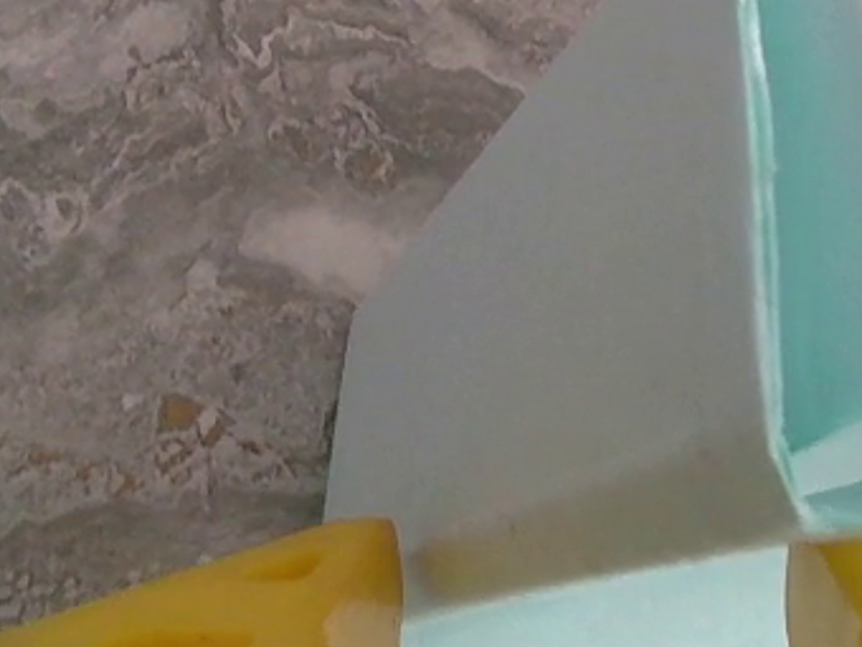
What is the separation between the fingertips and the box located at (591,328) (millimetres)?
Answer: Roughly 29 mm
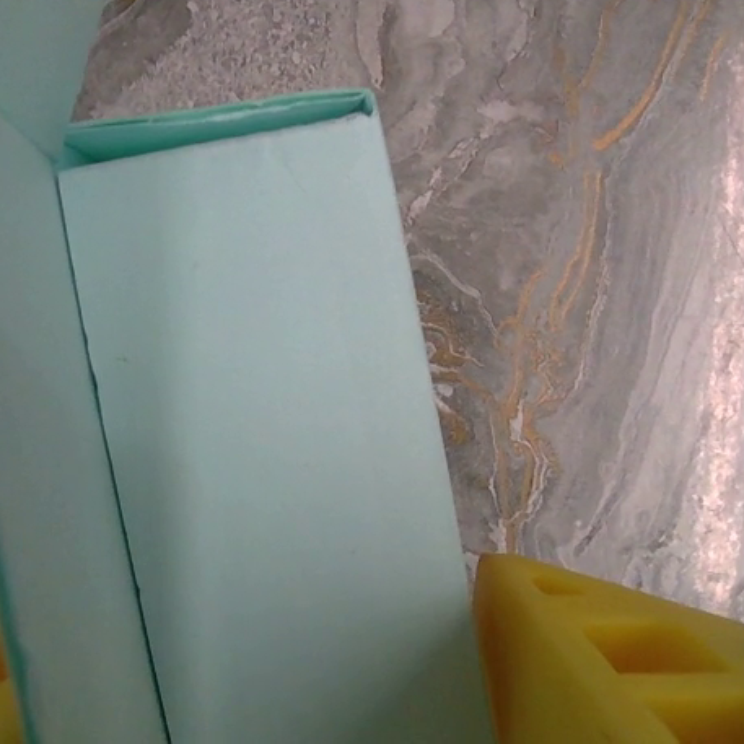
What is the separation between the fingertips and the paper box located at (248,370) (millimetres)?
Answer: Roughly 40 mm
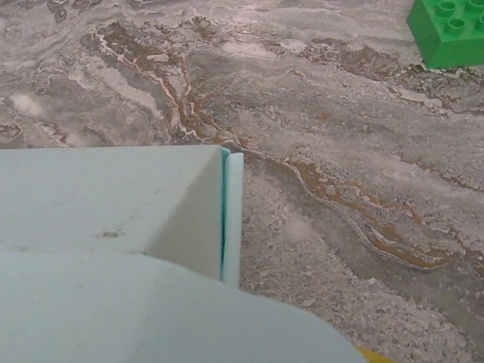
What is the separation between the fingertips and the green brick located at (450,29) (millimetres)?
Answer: Roughly 207 mm
